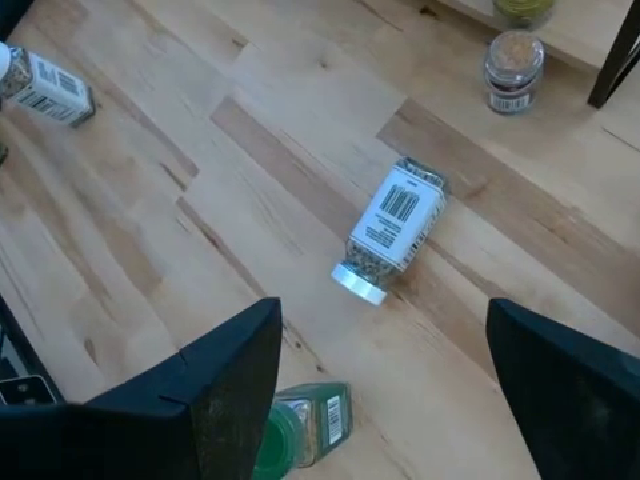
To push the white-labelled spice jar seen at column 515, row 59 off the nearer of the photo's left and right edges, which side of it do I poke, left or right?
Answer: Left
To shift the view from the white-labelled spice jar seen at column 515, row 59 toward the green-lidded jar seen at column 310, row 419, should the camera pan left or right?
Answer: Left
